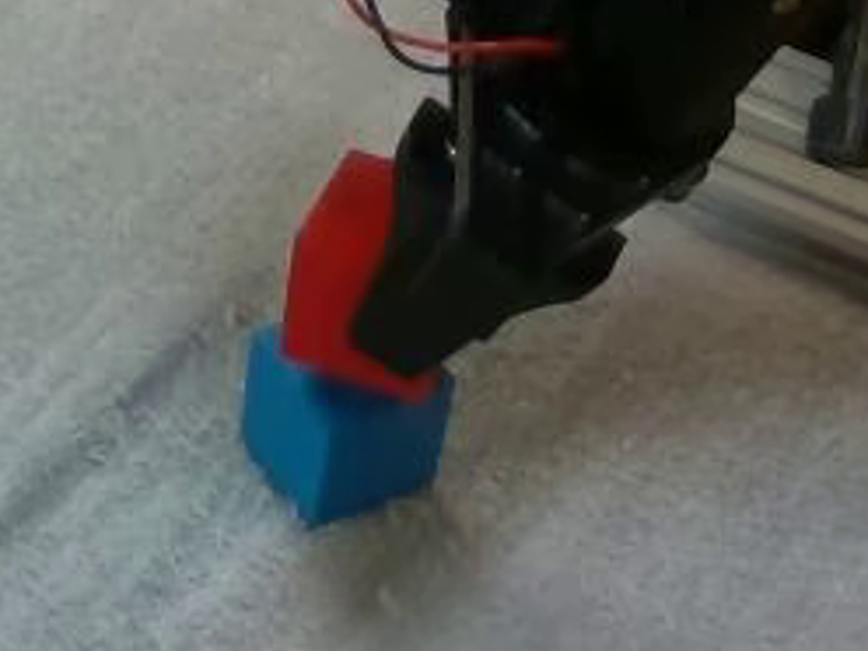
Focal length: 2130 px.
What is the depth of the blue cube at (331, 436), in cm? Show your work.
Real size: about 5.4 cm
Edges: (246, 412), (435, 466)
Size in the image = sqrt((435 - 246)^2 + (466 - 412)^2) = 197 px
Distance = focal length * real size / size in the image = 2130 * 5.4 / 197 = 58.4 cm
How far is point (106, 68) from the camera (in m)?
0.72
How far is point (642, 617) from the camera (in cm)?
57.1
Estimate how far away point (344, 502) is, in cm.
57.9
